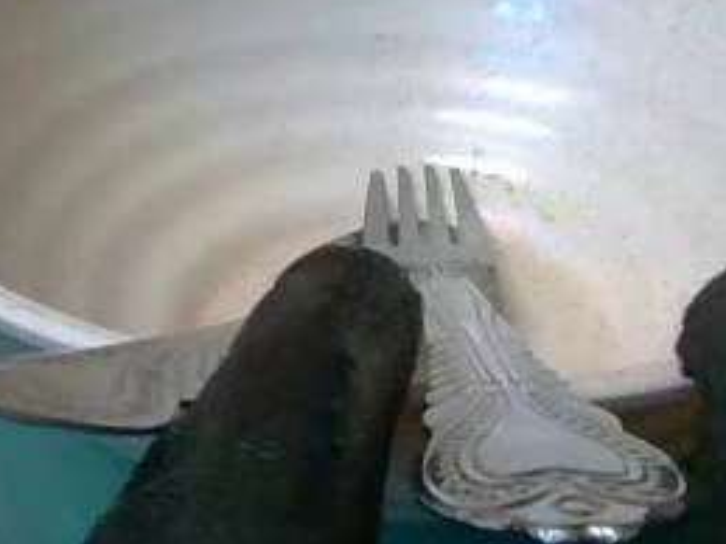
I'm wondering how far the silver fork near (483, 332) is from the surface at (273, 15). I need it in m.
0.141
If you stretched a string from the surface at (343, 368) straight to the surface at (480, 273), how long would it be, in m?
0.137
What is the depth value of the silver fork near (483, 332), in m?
0.109
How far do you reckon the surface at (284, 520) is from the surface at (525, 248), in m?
0.168
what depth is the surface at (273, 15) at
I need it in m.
0.234
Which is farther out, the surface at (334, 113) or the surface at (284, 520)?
surface at (334, 113)
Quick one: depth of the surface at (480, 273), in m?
0.216
